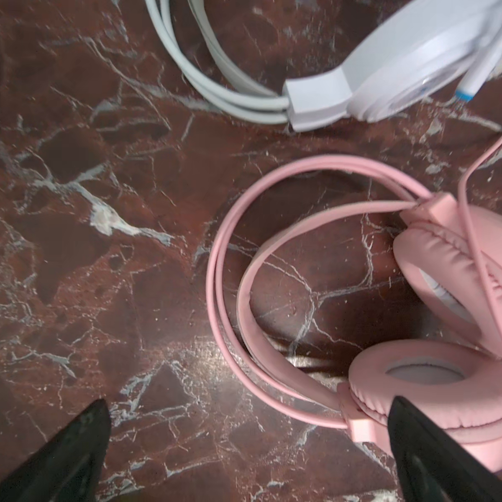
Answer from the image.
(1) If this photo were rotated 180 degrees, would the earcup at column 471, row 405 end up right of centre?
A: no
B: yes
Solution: A
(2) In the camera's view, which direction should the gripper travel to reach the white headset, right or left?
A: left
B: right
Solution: B
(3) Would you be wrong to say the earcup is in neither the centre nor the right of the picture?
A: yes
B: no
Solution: A
